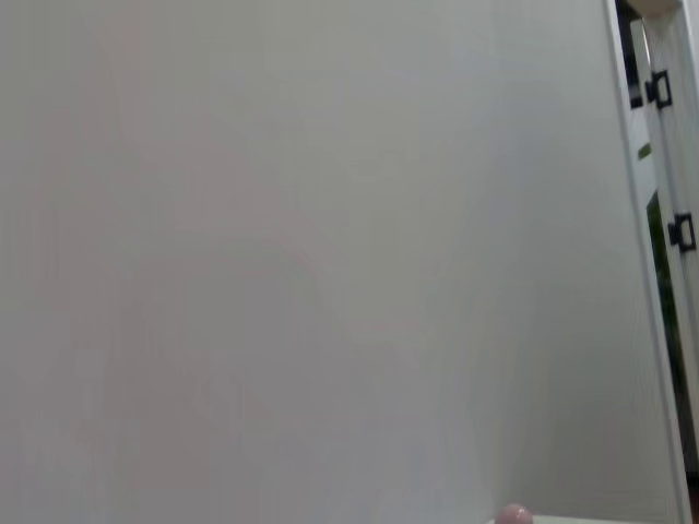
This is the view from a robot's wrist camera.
Please tell me the depth of the spot at pixel x=454, y=152 as seen from the camera. I need it in cm. Answer in JSON.
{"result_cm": 86}
Estimate how far the spot at pixel x=20, y=373 lies from the spot at pixel x=316, y=102 in the physical scene. I need it in cm. Answer in JSON.
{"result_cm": 38}
Let me know the depth of the spot at pixel x=20, y=373. I need it in cm. Answer in JSON.
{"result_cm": 39}
Could you estimate how far the spot at pixel x=234, y=266 is from the camera? I need it in cm. Answer in JSON.
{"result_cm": 54}
